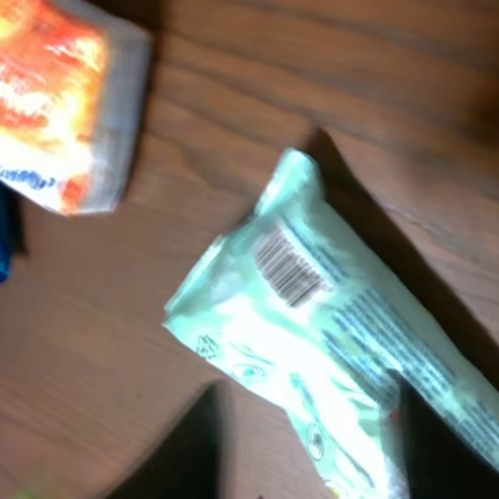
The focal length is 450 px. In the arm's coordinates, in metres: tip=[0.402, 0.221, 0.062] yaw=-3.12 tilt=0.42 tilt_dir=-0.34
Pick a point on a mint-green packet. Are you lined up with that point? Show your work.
Mint-green packet: pixel (293, 311)
Spot straight below the gripper: (350, 327)
Error right in the image ≈ -0.018 m
Error up in the image ≈ 0.002 m
Image right, in the arm's axes = (cos(yaw), sin(yaw)) = (cos(-3.12), sin(-3.12)) = (-1.000, -0.022)
Image up, in the arm's axes = (-sin(yaw), cos(yaw)) = (0.022, -1.000)
Move = error right * image right + error up * image up = -0.018 * (-1.000, -0.022) + 0.002 * (0.022, -1.000) = (0.018, -0.002) m
New position = tip + move = (0.402, 0.221) + (0.018, -0.002) = (0.420, 0.219) m
Length of the move = sqrt(0.018^2 + (-0.002)^2) = 0.018 m
Lined up (within 0.02 m)? 0.018 < 0.02, so yes
